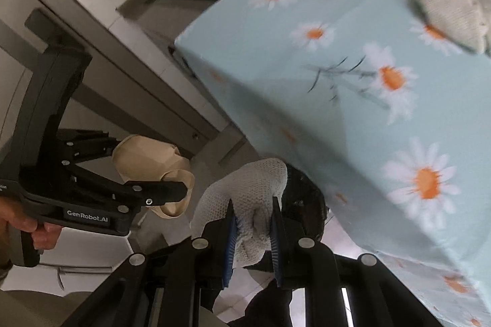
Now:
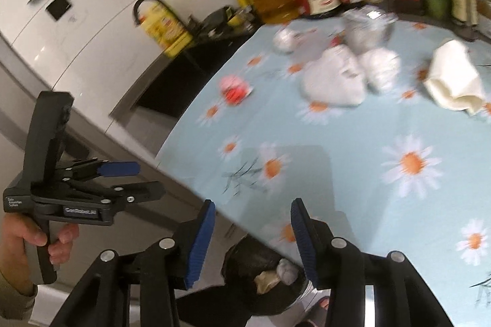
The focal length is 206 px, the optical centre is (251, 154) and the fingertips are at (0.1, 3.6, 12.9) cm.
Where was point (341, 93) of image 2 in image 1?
[471, 32]
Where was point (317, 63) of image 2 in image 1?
out of view
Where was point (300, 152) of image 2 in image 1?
[426, 73]
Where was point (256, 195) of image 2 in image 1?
[371, 108]
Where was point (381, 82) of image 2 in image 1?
out of view
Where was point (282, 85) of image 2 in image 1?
out of view
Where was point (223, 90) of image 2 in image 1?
out of view
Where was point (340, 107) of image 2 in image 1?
[459, 46]
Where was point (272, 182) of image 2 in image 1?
[395, 97]
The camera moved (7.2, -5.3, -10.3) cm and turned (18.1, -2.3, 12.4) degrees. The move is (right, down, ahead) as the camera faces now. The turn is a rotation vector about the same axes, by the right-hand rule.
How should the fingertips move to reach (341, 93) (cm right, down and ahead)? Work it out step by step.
Match in image 1: (471, 32)
Lens distortion: too large to triangulate
Depth by eye ~ 19.7 cm
Right of the camera ~ 9.6 cm
Down from the camera ~ -6.5 cm
Offset = (right, down, depth) - fingertips = (9.6, -6.5, 19.7) - (0.1, 3.6, 12.9) = (9.5, -10.1, 6.8) cm
If I closed now, would that point be between the fingertips? no
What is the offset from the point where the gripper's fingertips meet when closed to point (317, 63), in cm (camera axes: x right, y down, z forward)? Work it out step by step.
Match in image 1: out of view, so can't triangulate
Depth by eye ~ 22.0 cm
Right of the camera ~ 7.9 cm
Down from the camera ~ -10.9 cm
Offset = (right, down, depth) - fingertips = (7.9, -10.9, 22.0) - (0.1, 3.6, 12.9) = (7.8, -14.5, 9.1) cm
If I closed now, would that point be between the fingertips? no
